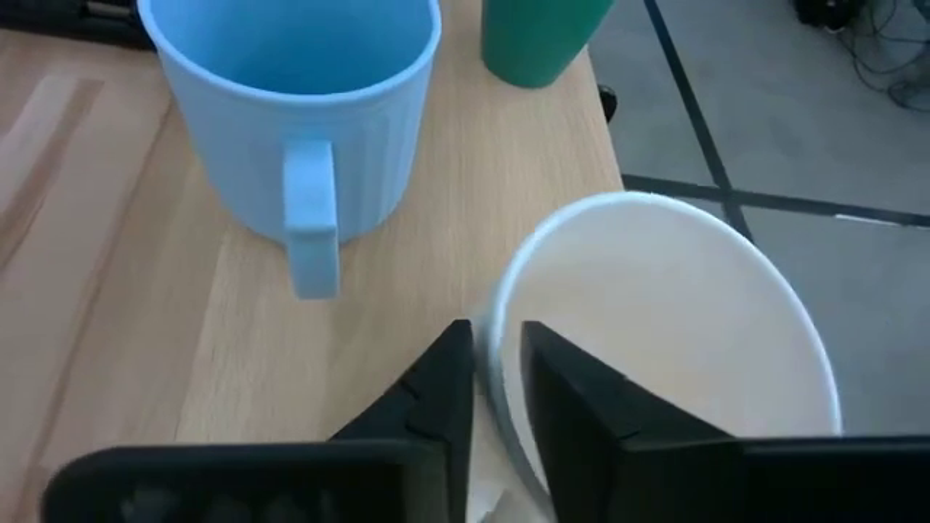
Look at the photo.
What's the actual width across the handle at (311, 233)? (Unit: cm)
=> 1.3 centimeters
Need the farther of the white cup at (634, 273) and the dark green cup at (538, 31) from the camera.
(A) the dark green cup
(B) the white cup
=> A
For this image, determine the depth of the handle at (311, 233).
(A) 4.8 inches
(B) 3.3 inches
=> A
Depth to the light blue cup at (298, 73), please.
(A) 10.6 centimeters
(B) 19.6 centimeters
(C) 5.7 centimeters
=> B
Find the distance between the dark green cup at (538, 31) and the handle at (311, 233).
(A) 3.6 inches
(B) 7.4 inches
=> B
